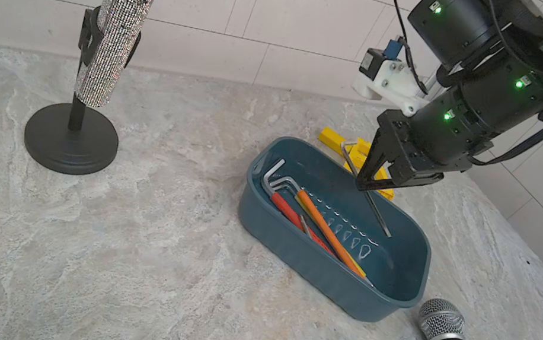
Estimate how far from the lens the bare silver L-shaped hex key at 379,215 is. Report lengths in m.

Around 0.538 m.

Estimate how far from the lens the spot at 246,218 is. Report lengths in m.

Around 0.475 m.

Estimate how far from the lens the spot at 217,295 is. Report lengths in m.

Around 0.409 m.

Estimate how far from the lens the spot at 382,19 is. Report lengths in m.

Around 0.764 m.

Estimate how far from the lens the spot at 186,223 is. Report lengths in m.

Around 0.450 m.

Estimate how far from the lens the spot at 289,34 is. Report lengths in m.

Around 0.713 m.

